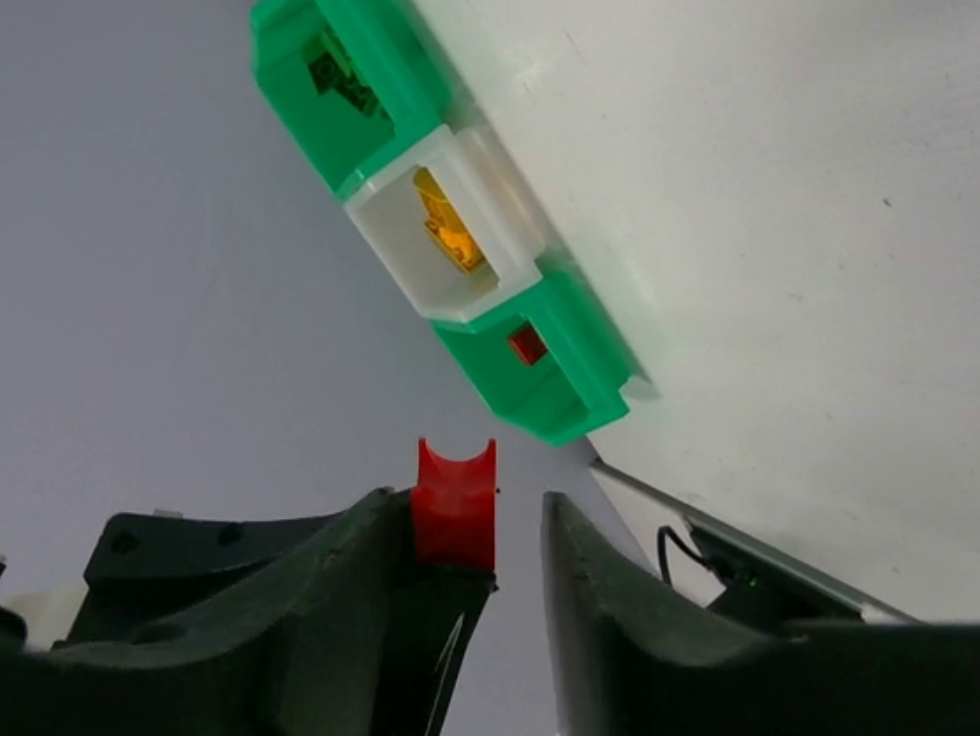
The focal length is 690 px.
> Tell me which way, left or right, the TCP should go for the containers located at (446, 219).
Left.
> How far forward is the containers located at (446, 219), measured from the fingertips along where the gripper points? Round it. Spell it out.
Thirty-five centimetres.
